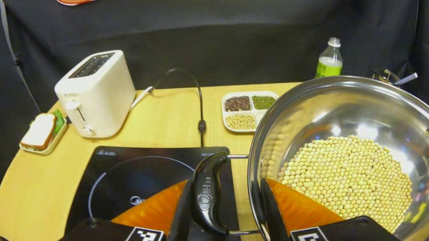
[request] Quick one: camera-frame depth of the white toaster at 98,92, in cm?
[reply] That's 36.6cm.
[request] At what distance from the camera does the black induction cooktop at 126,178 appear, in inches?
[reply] Approximately 12.0in.
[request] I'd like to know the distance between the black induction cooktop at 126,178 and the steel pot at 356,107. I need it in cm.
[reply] Around 36.0cm.
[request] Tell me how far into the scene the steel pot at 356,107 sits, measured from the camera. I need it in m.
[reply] Estimated at 0.208m.
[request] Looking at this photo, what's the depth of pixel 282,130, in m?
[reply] 0.194m, roughly.
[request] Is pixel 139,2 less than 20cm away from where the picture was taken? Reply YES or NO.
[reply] NO
